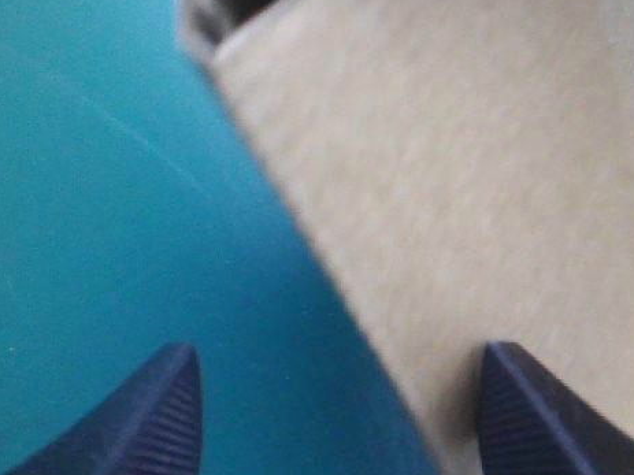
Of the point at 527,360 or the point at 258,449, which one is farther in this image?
the point at 258,449

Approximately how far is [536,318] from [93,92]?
0.193 m

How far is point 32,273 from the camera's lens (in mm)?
267

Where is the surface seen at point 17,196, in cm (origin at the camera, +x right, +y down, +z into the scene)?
(-11.5, -1.6, 26.6)

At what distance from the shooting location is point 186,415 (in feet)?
0.356

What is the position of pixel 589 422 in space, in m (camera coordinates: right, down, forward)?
(0.036, 0.024, 0.089)

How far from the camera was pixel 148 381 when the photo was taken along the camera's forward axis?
10.1cm

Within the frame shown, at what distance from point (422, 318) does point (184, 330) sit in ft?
0.539

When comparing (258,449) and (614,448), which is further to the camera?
(258,449)

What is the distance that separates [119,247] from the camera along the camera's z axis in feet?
0.865

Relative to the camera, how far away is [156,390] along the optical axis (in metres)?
0.098

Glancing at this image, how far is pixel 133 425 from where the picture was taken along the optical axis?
8.9 centimetres

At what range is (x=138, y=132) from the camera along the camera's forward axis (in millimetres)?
260

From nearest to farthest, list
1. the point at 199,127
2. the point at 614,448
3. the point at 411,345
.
1. the point at 614,448
2. the point at 411,345
3. the point at 199,127

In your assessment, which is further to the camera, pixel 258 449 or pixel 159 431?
pixel 258 449

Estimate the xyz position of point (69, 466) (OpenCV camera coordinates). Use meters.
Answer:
(-0.028, 0.026, 0.080)

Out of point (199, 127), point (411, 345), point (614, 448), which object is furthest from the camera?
point (199, 127)

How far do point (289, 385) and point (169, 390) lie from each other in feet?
0.541

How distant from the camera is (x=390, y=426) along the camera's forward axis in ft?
0.844

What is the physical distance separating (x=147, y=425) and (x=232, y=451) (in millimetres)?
183

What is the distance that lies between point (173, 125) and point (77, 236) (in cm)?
5.7

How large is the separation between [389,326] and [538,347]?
0.046m

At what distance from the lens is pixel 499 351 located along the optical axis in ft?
0.365
